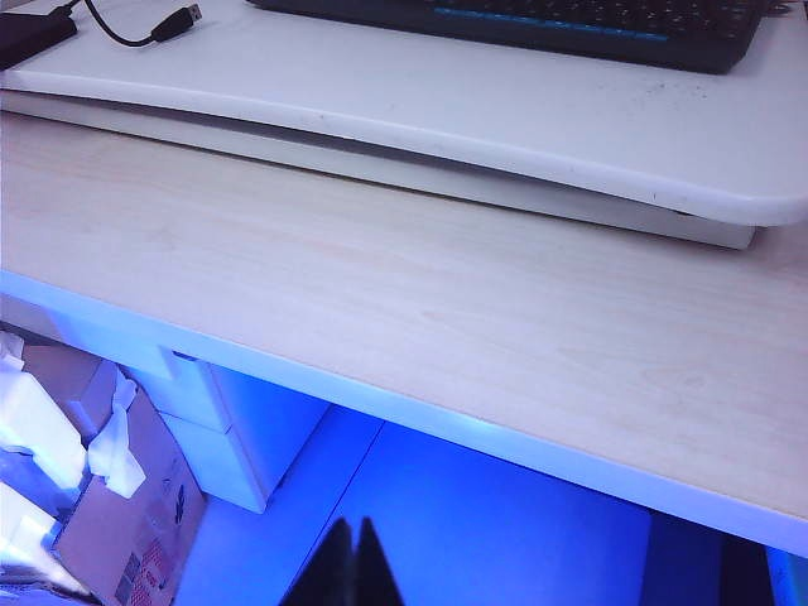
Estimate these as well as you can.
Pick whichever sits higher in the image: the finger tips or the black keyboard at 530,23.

the black keyboard at 530,23

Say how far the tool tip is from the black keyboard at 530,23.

425 mm

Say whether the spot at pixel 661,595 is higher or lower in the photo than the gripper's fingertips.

lower

